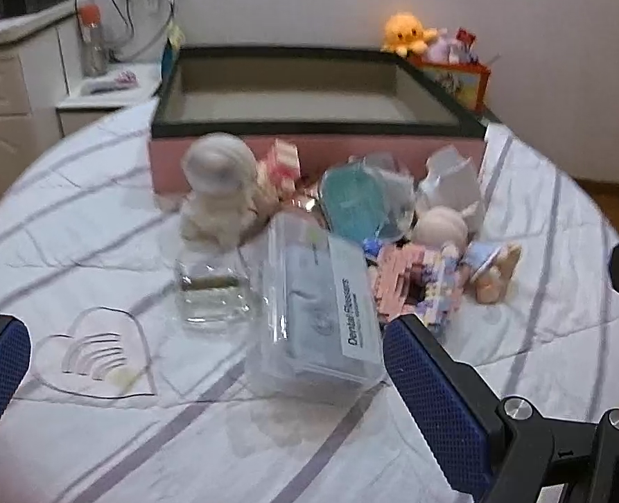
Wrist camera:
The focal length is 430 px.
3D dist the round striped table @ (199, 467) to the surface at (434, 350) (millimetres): 121
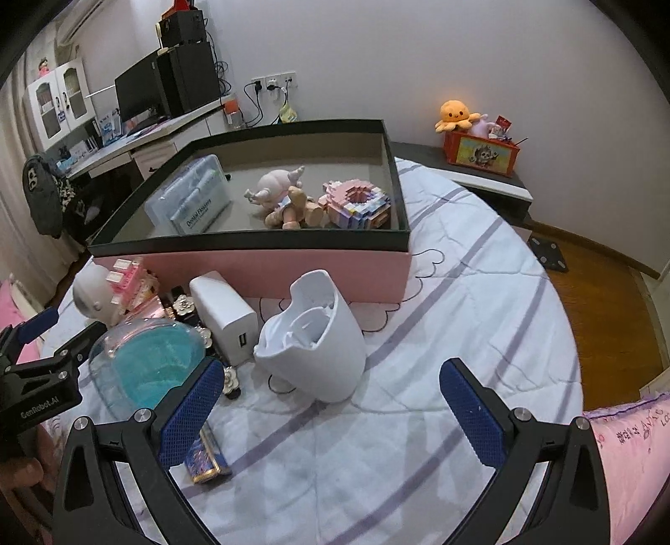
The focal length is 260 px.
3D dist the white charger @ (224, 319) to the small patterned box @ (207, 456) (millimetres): 78
